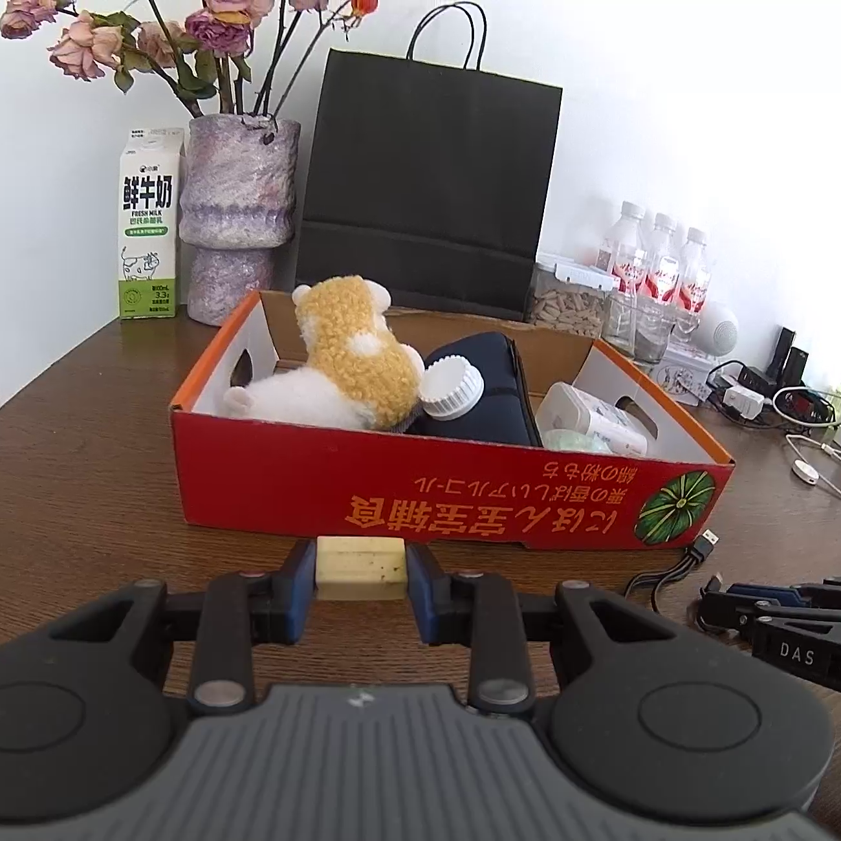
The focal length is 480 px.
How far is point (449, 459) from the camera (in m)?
0.223
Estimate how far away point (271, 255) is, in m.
0.517
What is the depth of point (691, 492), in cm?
24.3
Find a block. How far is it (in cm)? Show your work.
Location: (359, 568)
Edge pixels: (360, 537), (360, 601)
Apparent span = 601 − 537 = 64 px
Physical span ≈ 1.8 cm
Distance from the camera = focal length × physical span / apparent span = 480 × 1.8 / 64 = 13.5 cm
